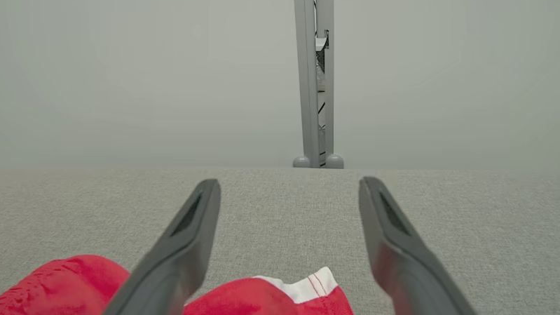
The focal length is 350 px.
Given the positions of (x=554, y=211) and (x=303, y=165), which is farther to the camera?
(x=303, y=165)

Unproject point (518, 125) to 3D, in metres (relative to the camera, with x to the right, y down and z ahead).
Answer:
(0.464, -0.062, 0.663)

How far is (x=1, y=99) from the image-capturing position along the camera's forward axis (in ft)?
2.72

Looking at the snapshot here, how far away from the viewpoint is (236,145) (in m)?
0.79

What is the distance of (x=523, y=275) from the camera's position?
26.9 centimetres

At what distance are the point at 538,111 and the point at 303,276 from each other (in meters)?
0.62

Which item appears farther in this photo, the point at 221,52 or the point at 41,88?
the point at 41,88

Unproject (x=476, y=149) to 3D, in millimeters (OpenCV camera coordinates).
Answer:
(403, -17, 701)

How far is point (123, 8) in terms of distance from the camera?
684 mm

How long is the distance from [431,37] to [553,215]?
395mm

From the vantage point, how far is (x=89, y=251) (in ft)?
1.08

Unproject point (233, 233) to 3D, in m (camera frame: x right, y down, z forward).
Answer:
(-0.046, 0.073, 0.337)

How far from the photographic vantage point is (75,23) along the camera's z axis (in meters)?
0.71

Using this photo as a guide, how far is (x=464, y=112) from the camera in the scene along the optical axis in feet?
2.21

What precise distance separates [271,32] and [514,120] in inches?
19.66

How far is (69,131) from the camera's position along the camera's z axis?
0.84m

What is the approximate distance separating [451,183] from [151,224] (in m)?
0.34

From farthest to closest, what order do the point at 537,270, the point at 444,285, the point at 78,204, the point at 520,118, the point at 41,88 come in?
the point at 41,88 → the point at 520,118 → the point at 78,204 → the point at 537,270 → the point at 444,285

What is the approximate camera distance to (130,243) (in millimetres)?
336

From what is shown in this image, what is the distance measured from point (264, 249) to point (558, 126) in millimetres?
658

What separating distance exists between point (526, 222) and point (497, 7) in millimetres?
426

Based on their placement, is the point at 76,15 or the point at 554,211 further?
the point at 76,15

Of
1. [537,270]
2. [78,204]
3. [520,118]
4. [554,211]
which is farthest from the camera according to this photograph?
[520,118]
